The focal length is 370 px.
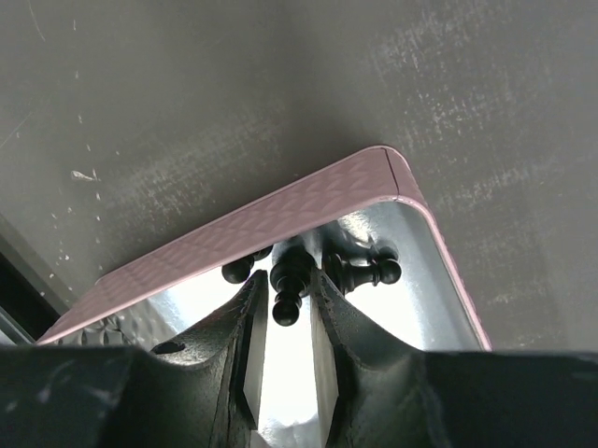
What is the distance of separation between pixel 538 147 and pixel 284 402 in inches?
7.15

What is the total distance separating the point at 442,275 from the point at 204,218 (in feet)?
0.361

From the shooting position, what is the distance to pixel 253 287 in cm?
11.7

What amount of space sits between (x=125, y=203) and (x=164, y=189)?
0.072 ft

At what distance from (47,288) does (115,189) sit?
0.262 ft

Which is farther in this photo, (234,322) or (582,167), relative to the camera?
(582,167)

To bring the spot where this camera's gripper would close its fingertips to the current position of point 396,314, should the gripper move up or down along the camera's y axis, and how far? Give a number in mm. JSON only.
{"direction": "down", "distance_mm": 21}

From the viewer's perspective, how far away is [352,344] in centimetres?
7.7

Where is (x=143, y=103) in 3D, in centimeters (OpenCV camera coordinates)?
(-6.3, -5.0, 14.7)

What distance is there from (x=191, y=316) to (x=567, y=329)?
0.184 metres

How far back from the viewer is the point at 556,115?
5.19 inches

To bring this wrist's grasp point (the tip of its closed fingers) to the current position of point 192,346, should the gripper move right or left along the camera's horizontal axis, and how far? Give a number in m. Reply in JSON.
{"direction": "left", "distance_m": 0.018}

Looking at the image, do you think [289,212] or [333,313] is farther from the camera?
[289,212]

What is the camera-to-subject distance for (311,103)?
14.0 centimetres

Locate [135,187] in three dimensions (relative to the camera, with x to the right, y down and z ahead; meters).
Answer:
(-0.073, -0.018, 0.164)

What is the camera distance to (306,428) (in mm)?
212

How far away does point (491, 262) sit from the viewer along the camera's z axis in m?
0.161

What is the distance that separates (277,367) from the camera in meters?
0.200

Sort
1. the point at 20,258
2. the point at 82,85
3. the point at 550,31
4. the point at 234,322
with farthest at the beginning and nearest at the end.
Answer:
the point at 20,258, the point at 82,85, the point at 550,31, the point at 234,322

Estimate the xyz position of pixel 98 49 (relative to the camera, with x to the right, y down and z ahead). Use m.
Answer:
(-0.077, -0.068, 0.140)

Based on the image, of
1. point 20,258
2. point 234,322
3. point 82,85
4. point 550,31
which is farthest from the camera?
point 20,258

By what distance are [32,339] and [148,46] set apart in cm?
15.5

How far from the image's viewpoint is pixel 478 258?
160 millimetres

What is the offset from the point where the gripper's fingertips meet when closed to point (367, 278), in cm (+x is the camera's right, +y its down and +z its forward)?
(3.3, 0.2, 0.7)

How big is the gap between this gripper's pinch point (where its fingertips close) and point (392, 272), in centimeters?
4.3

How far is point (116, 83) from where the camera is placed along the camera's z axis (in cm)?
14.4
